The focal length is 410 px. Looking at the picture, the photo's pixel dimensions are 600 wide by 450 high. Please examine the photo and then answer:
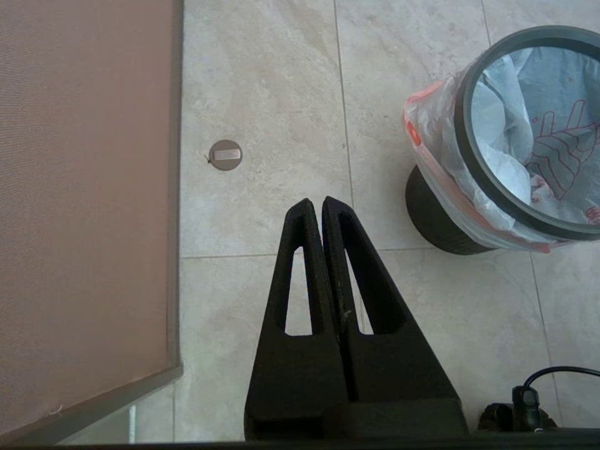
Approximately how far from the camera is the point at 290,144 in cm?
75.3

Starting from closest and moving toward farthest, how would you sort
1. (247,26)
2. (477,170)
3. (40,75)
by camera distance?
(40,75), (477,170), (247,26)

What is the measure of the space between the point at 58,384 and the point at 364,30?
2.661 feet

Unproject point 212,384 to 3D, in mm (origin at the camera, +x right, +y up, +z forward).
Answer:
(-140, -250, 628)

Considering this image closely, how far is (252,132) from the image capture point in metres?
0.756

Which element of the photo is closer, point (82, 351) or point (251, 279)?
point (82, 351)

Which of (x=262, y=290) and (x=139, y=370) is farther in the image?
(x=262, y=290)

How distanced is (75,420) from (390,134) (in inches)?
26.12

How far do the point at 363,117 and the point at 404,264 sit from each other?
295 millimetres

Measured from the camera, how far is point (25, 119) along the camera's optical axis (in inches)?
12.14

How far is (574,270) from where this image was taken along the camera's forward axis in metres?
0.725

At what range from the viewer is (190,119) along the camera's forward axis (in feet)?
2.475

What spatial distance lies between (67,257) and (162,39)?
0.466 metres

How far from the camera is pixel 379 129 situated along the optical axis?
0.779m

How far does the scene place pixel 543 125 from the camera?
570 millimetres

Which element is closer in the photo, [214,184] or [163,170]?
[163,170]

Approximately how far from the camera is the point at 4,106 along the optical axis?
0.302 m

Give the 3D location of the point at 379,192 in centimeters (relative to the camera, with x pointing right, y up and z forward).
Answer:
(13.8, 5.8, 72.5)

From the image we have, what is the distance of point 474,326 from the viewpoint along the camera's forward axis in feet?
2.237

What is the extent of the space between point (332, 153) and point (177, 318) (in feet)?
1.291

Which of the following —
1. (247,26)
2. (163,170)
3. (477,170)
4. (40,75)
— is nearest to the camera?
(40,75)

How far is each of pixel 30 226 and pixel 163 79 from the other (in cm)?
42.5

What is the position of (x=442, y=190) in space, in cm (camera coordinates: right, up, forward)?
(17.5, 4.3, 51.3)
